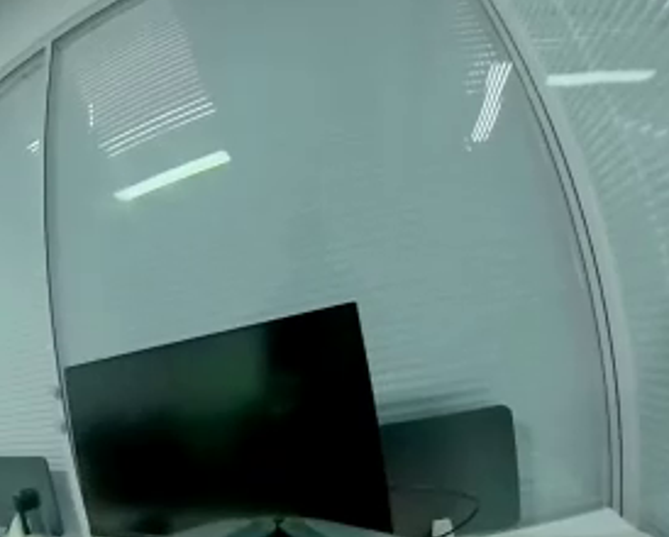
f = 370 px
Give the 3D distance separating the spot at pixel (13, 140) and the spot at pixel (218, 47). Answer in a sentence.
The direct distance between the spot at pixel (13, 140) and the spot at pixel (218, 47) works out to 0.780 m.
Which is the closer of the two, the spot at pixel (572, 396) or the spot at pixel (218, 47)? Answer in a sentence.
Weighing the spot at pixel (572, 396) against the spot at pixel (218, 47) for camera distance, the nearer is the spot at pixel (572, 396).
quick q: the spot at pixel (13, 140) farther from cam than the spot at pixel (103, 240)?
yes
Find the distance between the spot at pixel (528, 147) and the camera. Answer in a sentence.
The spot at pixel (528, 147) lies at roughly 0.738 m from the camera.
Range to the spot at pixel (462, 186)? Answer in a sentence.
The distance between the lens and the spot at pixel (462, 186) is 0.740 m.
